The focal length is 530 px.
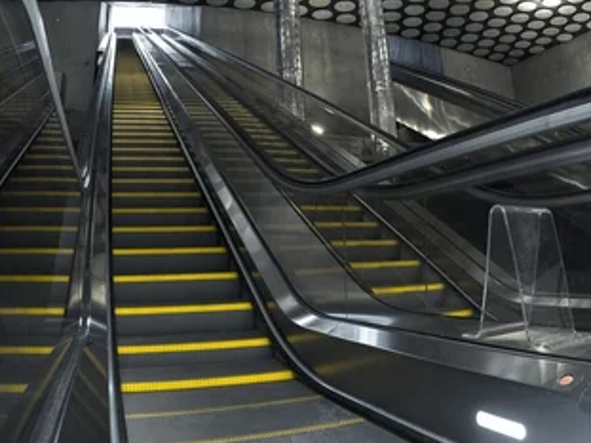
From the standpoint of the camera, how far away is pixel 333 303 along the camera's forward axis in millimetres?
3313

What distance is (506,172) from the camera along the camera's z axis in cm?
244

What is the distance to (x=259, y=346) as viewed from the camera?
3.36 meters

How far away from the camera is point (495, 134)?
2230 millimetres

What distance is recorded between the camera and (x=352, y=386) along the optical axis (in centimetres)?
270

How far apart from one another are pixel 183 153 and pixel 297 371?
157 inches

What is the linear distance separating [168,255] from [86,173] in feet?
3.26

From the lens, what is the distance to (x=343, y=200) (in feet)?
11.9

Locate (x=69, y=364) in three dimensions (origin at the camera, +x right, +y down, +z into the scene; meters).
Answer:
(-0.73, 0.46, 1.63)

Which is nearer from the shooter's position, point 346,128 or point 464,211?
point 464,211

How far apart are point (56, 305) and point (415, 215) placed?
2.13m

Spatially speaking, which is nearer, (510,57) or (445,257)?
(445,257)

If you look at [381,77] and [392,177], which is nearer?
[392,177]

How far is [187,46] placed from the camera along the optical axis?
10136 millimetres

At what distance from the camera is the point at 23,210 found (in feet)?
5.32

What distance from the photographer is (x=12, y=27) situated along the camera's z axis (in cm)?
133

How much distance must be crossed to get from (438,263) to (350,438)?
1319mm

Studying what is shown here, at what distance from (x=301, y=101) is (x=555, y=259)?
424 cm

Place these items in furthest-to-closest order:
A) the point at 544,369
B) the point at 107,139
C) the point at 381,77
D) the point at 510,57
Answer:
1. the point at 510,57
2. the point at 381,77
3. the point at 107,139
4. the point at 544,369

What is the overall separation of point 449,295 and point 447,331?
0.56 meters

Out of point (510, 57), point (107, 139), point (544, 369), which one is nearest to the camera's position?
point (544, 369)

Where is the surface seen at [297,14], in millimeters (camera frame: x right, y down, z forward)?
(15, -3802, 10014)

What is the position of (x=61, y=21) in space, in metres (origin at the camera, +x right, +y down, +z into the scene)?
(-5.33, -4.51, 12.06)
